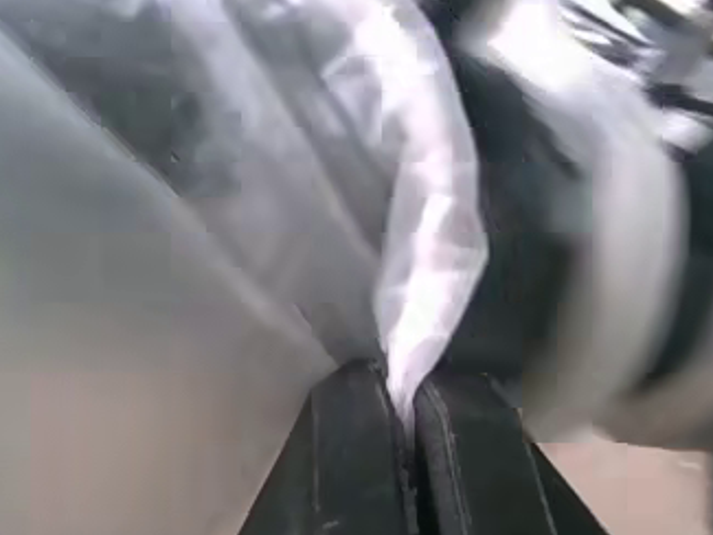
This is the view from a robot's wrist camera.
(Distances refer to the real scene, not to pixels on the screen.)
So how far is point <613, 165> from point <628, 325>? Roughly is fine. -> About 25 mm.
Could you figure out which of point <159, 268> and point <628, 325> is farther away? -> Point <628, 325>.
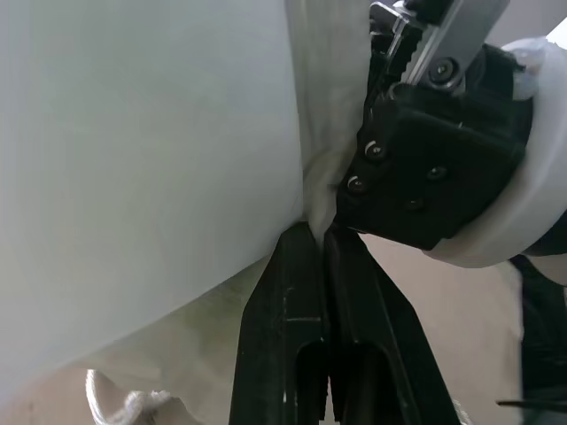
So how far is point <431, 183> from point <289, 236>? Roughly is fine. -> About 36 mm.
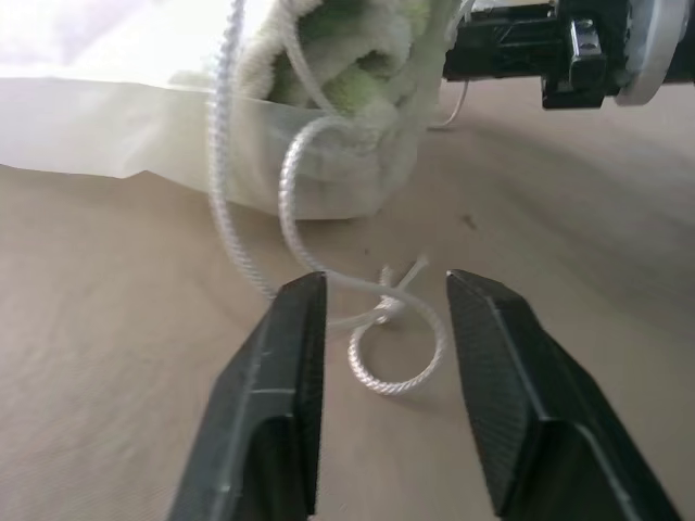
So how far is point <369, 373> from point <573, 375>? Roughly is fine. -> About 60 mm.
